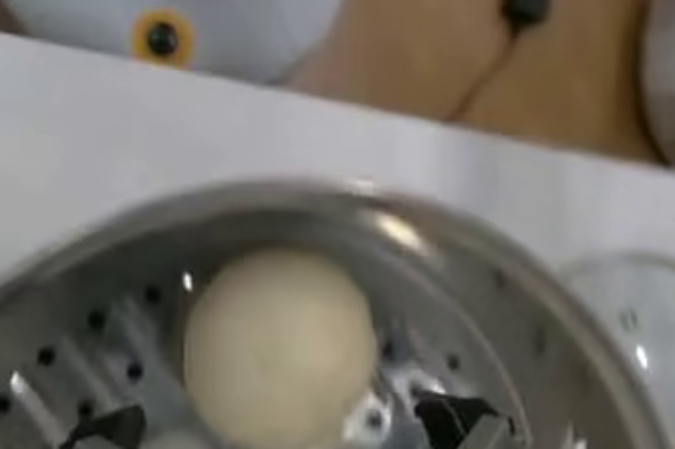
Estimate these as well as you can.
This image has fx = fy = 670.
(1) Tell me the width of the bun @ x=281, y=339 in the real world.
Solution: 6.8 centimeters
